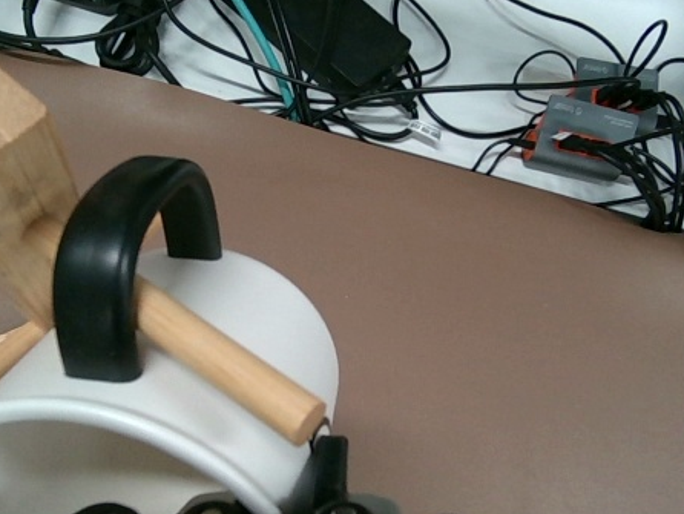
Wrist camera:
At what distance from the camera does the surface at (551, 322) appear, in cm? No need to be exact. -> 51
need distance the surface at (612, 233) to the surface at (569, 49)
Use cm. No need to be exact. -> 23
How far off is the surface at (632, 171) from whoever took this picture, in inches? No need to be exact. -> 20
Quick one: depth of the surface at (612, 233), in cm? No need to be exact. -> 56
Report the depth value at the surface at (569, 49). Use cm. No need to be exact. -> 65
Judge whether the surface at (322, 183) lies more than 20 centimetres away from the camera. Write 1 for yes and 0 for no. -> 1
